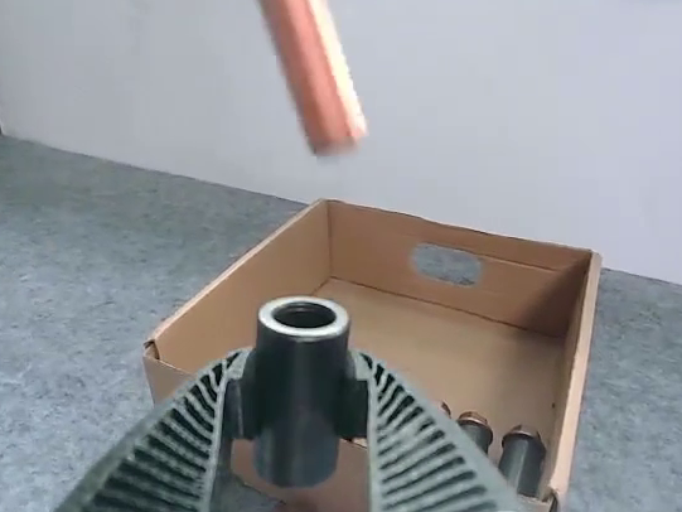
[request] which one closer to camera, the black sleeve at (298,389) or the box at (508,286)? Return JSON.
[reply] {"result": "black sleeve"}
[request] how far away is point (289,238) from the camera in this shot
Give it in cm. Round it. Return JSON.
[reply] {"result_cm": 36}
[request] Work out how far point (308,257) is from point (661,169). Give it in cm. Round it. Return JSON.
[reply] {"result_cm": 27}
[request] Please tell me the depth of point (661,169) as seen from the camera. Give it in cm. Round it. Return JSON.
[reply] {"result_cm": 41}
